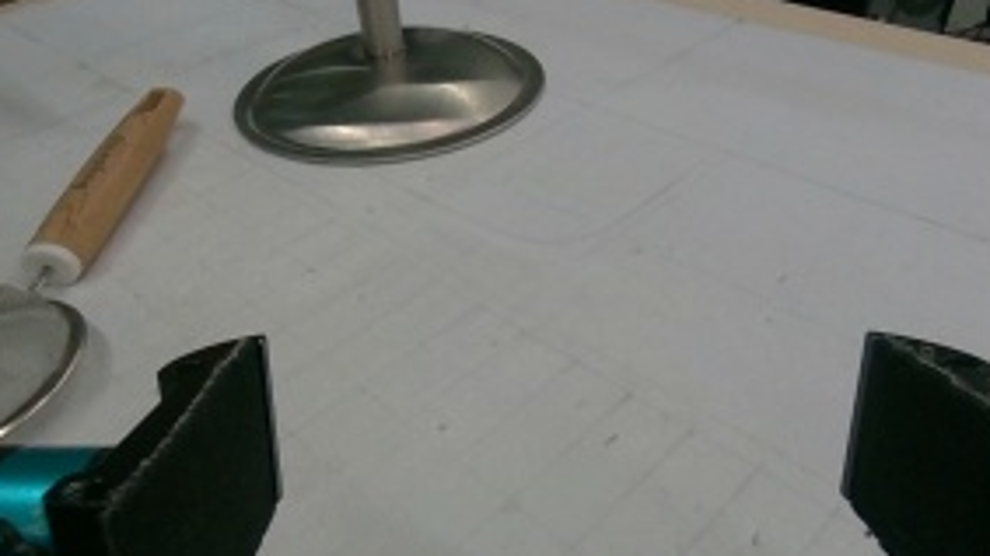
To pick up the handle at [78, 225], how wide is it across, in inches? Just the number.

0.8

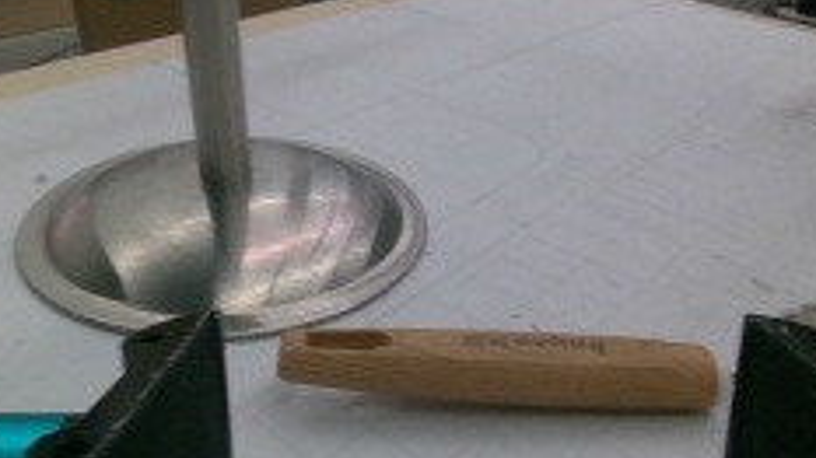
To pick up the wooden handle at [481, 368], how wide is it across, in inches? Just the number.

0.8

